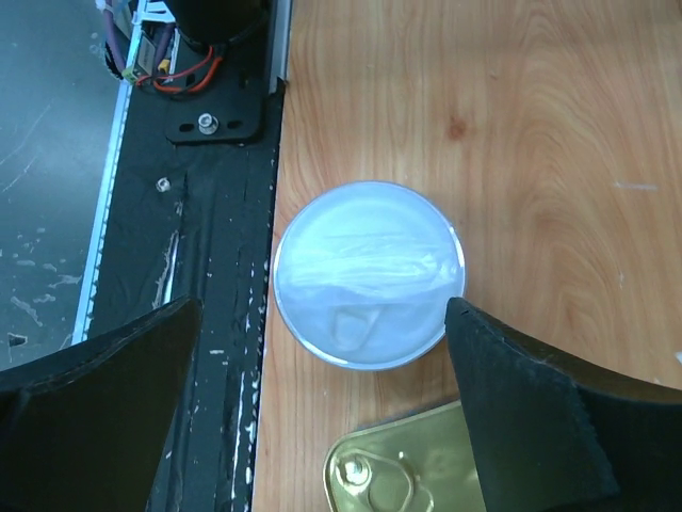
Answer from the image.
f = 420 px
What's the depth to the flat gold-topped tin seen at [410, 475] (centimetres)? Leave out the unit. 17.3
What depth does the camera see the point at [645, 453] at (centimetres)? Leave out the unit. 5.4
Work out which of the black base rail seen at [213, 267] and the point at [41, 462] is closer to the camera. point at [41, 462]
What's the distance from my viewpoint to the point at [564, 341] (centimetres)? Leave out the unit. 21.9
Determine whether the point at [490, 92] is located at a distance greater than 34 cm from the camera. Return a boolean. false
